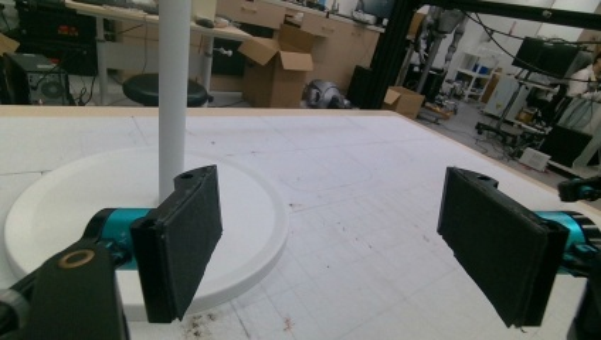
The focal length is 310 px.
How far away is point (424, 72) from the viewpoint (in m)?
3.442

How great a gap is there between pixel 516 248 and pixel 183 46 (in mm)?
210

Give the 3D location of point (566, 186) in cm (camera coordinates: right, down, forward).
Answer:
(34.1, 2.3, 38.9)

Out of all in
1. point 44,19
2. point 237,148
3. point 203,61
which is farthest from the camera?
point 44,19

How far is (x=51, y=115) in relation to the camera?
1.246ft

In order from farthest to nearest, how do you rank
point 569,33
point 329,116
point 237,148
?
point 569,33 → point 329,116 → point 237,148

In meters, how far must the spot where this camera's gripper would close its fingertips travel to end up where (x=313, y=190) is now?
0.246

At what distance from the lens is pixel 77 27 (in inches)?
84.80

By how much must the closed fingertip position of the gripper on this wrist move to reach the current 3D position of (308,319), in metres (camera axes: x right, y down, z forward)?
(-0.005, 0.095, 0.093)

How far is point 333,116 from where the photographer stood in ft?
2.095

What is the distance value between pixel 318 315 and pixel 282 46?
257.4 centimetres

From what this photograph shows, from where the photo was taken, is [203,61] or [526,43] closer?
[203,61]

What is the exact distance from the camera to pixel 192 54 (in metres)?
1.909

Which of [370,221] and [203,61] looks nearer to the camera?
[370,221]

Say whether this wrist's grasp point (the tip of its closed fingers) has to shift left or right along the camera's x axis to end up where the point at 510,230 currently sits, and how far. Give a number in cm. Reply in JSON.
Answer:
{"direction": "right", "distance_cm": 3.8}

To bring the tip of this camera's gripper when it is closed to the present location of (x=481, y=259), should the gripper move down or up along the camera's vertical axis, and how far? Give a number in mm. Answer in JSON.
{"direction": "down", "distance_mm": 17}

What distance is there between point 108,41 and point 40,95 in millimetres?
542

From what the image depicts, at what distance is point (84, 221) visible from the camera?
8.77 inches

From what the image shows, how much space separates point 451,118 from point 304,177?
395.1 centimetres

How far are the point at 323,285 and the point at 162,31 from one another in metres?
0.211

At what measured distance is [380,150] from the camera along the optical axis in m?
0.524

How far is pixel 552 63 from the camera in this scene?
120.29 inches

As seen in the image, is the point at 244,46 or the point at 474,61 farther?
the point at 474,61

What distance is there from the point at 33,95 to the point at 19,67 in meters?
0.126

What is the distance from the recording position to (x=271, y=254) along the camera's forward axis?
0.783ft

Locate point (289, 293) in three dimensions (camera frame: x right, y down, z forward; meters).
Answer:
(-0.007, 0.091, 0.221)

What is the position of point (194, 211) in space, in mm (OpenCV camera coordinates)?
(-27, 11, 80)
